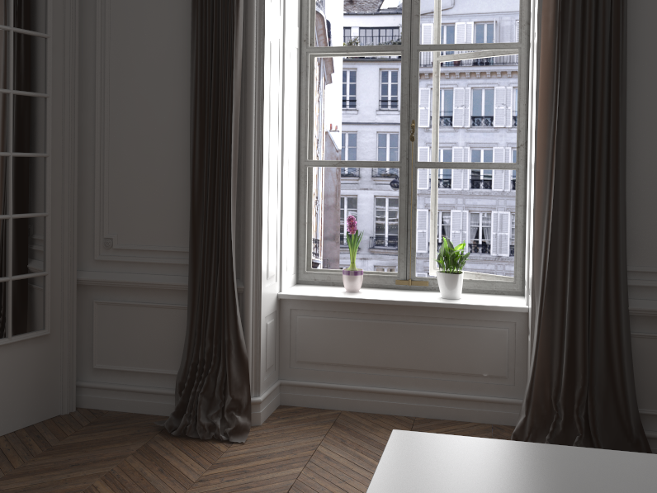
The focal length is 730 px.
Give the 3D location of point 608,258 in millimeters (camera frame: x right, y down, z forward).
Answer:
(1395, 60, 3632)

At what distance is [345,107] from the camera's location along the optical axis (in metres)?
7.44

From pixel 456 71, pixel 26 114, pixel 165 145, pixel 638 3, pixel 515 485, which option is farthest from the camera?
pixel 456 71

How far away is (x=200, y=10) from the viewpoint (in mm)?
4026

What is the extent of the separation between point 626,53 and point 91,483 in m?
3.29

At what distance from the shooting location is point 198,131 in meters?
4.08

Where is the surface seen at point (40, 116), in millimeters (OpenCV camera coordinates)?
(-1607, -722, 4038)

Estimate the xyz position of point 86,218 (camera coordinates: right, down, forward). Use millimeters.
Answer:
(-1451, -170, 4392)

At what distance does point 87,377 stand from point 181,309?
755 millimetres

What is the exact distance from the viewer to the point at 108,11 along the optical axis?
4225 millimetres

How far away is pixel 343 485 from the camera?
346 centimetres

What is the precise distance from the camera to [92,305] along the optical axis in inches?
175

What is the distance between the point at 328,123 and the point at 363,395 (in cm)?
371

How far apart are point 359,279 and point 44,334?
6.05 feet

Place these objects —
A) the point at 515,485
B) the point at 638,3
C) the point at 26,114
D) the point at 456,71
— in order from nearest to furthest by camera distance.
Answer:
the point at 515,485
the point at 638,3
the point at 26,114
the point at 456,71

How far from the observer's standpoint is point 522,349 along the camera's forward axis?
166 inches

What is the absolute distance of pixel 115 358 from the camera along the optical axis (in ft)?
14.5

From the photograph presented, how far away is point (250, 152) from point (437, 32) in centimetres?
174

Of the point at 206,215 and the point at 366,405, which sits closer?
the point at 206,215

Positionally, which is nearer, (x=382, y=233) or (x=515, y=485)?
(x=515, y=485)

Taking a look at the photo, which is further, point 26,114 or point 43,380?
point 43,380

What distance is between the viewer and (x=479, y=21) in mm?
7125

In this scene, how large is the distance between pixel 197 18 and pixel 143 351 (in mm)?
1955
